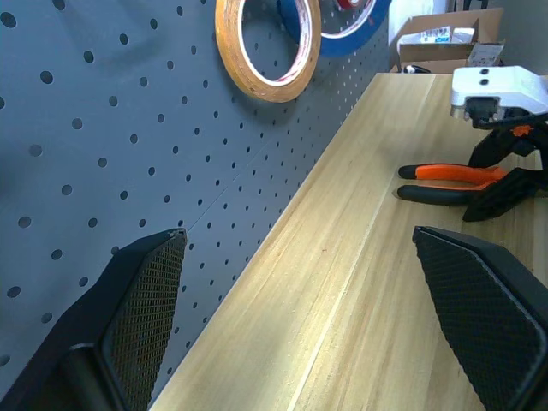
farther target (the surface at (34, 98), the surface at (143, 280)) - the surface at (34, 98)
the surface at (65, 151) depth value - 16.1 centimetres
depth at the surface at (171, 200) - 22.7 centimetres
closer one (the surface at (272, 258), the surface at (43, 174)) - the surface at (43, 174)
